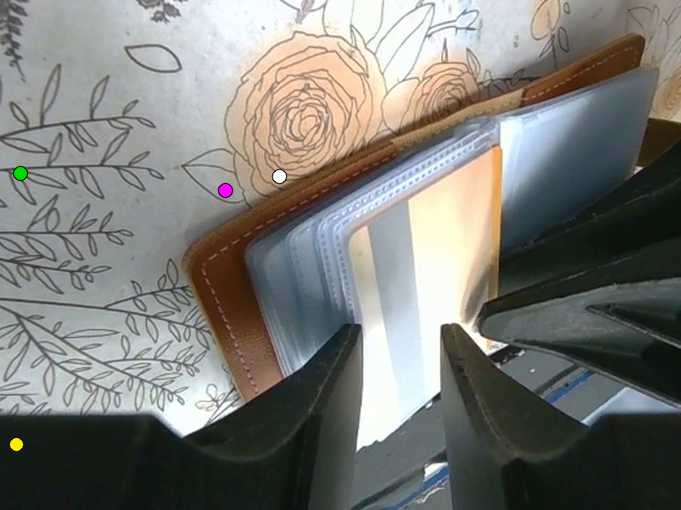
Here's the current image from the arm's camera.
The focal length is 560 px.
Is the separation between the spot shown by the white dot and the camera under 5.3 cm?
No.
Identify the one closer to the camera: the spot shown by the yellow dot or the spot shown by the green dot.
The spot shown by the yellow dot.
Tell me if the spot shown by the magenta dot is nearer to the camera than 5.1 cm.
No.
